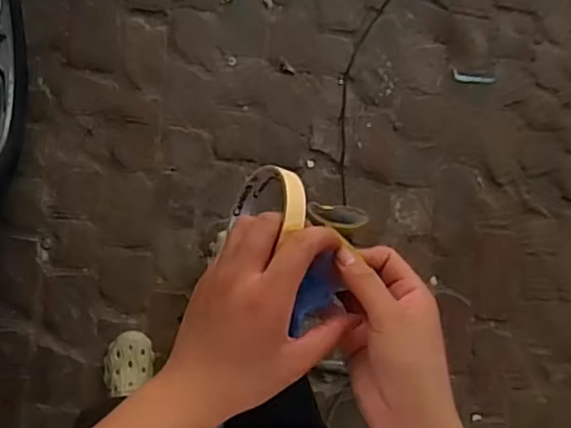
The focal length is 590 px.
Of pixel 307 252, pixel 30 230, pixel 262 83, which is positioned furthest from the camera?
pixel 262 83

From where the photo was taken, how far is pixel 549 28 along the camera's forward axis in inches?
65.79

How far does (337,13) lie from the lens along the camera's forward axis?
1.521 m

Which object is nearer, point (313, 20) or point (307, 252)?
point (307, 252)

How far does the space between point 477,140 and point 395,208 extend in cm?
27.7

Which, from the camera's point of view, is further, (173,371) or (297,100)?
(297,100)

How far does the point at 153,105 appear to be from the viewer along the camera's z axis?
1398mm

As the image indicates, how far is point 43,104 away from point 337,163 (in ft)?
2.314

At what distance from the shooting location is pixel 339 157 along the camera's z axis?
149.6 cm

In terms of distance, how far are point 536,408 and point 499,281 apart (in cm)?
35.3

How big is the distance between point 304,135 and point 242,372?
3.824 ft

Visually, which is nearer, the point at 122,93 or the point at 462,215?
the point at 122,93

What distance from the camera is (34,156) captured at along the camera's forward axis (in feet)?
4.242

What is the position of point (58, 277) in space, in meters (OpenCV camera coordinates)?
(-0.516, 0.144, 1.291)

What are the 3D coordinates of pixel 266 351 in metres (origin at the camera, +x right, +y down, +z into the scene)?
(-0.012, 0.083, 0.349)

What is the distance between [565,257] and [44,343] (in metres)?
1.340

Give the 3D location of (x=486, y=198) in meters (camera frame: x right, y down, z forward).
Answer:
(0.520, -0.035, 1.607)

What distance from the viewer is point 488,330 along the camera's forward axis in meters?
1.541

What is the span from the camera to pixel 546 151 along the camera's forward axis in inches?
64.31

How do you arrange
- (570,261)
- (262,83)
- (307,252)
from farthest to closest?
(570,261)
(262,83)
(307,252)

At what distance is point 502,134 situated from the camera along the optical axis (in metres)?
1.591

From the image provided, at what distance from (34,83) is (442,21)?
101.8 cm

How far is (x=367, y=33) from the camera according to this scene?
5.083 feet
